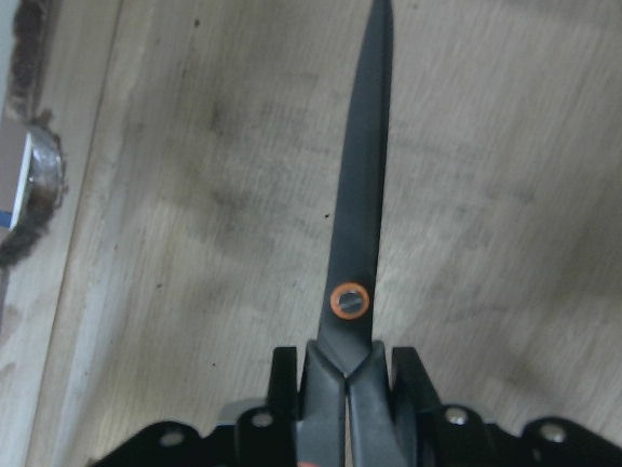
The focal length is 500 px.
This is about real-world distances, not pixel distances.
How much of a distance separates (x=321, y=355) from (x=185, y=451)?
0.04 metres

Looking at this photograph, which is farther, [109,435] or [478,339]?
[109,435]

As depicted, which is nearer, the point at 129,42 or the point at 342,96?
the point at 129,42

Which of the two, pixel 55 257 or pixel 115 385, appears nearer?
pixel 55 257

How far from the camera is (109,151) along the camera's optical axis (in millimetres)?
151

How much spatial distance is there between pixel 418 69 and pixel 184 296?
0.12 meters

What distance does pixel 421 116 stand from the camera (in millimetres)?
172

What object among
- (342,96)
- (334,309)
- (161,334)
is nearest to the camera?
(334,309)

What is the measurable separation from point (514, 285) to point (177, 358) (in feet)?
0.44

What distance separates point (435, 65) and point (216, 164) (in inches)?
3.33

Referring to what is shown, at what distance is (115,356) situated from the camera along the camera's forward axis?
204mm

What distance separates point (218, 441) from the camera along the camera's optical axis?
0.11 metres

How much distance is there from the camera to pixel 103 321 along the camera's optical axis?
0.18m

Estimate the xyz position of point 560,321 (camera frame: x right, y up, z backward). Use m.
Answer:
(0.092, -0.033, -0.185)

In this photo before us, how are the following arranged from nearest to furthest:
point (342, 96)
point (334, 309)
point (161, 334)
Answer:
point (334, 309) → point (342, 96) → point (161, 334)

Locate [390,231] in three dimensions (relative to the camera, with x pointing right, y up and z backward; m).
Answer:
(0.029, 0.001, -0.181)

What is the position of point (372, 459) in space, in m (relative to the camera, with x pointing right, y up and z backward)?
(0.015, -0.057, -0.127)

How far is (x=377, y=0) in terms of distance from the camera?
143 millimetres

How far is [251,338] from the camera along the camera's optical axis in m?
0.20

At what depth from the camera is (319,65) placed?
0.17 m

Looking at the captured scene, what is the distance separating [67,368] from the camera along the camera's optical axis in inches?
6.60

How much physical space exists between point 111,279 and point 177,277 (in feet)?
0.09

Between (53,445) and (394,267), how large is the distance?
0.450 feet
